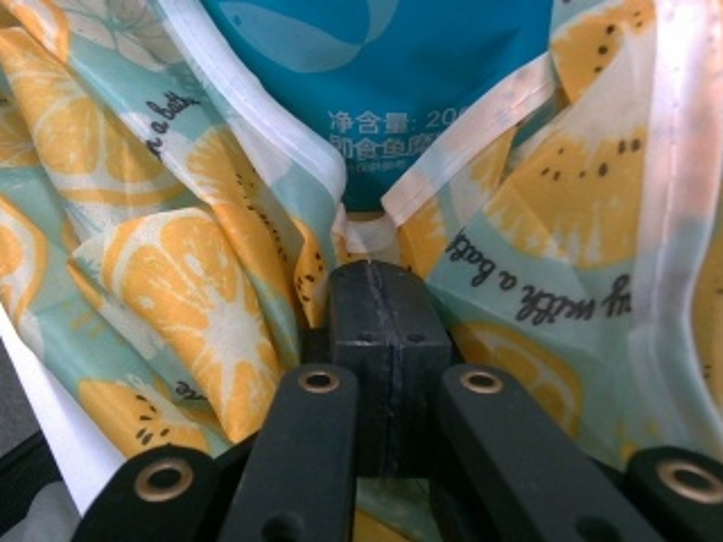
the spot at pixel (208, 147) distance to camera ... 0.123 m.
3D dist the spot at pixel (315, 32) to the spot at pixel (669, 263) ... 0.085 m.
the spot at pixel (511, 195) range from camera ... 0.105 m.
camera-to-spot at pixel (315, 32) distance ... 0.110 m.
lens-to-spot at pixel (459, 326) distance ... 0.094 m.
